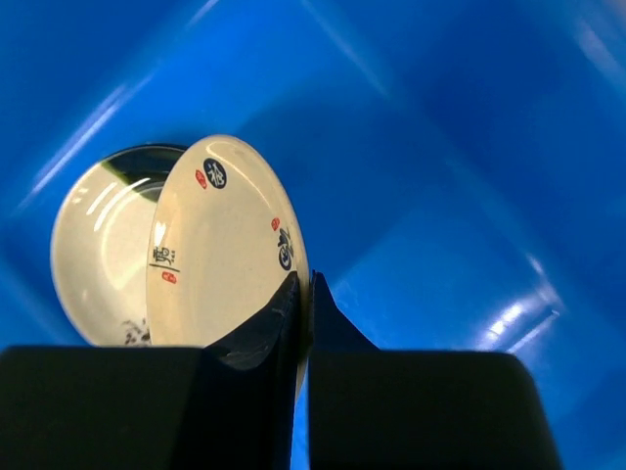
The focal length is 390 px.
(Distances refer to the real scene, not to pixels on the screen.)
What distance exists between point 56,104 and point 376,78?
0.681 ft

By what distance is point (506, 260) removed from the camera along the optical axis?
266 mm

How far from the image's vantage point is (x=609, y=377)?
268mm

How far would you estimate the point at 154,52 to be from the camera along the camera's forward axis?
25.6 cm

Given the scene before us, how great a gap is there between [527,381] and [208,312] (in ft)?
0.547

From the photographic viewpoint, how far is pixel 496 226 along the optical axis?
264 mm

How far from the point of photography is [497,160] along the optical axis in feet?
0.835

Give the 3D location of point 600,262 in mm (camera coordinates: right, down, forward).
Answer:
(184, 20, 251)

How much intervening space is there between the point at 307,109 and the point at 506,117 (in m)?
0.130

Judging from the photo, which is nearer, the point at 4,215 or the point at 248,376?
the point at 248,376

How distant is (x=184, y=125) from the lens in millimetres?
270

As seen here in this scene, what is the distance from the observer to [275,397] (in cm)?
6.1

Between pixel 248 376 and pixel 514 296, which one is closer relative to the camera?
pixel 248 376

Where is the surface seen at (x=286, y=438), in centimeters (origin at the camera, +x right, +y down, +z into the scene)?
(-0.7, 4.2, 7.8)

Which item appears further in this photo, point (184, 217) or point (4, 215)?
point (4, 215)

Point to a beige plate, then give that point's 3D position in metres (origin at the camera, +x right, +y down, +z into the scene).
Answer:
(219,244), at (-0.047, 0.006, 0.177)

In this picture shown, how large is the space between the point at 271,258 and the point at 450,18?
0.183 m

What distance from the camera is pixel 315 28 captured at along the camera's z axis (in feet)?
0.833
